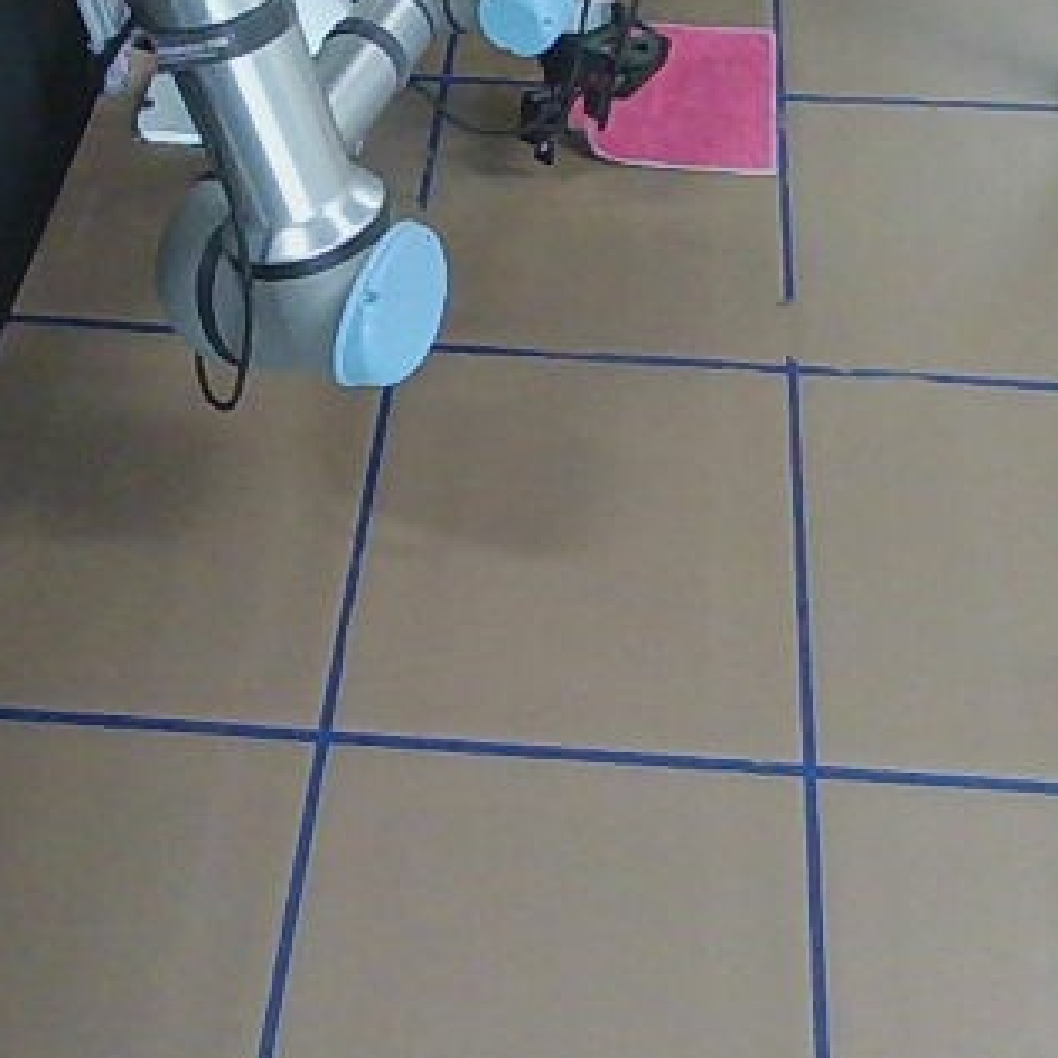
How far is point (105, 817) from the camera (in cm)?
98.1
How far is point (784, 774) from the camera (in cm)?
100.2
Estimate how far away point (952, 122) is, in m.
1.443
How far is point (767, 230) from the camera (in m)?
1.345
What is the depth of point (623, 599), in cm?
109.1
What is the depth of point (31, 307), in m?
1.273
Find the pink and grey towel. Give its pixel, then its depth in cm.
(710, 102), 144.8 cm
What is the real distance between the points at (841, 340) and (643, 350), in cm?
20.3
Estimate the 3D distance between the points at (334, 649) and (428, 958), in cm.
26.3
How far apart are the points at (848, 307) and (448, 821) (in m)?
0.652
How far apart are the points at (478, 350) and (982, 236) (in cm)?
56.3
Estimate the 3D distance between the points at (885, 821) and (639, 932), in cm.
21.4
